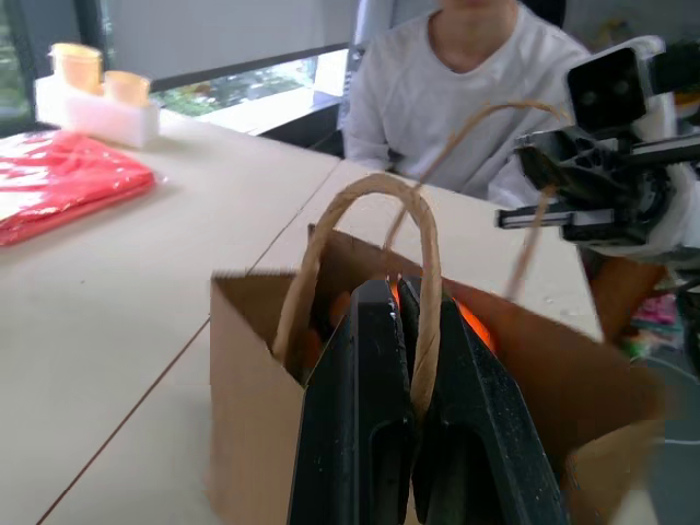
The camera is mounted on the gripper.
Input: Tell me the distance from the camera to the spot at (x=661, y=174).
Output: Approx. 0.217 m
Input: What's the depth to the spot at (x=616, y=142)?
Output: Approx. 0.219 m
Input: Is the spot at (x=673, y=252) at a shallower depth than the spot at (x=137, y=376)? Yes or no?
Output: Yes
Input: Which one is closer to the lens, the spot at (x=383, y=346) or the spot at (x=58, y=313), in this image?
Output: The spot at (x=383, y=346)
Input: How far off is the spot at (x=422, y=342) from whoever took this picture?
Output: Approx. 0.066 m
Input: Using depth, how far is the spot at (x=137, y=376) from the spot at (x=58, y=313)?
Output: Approx. 0.100 m
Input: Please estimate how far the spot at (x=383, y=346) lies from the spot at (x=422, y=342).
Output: Approx. 0.006 m
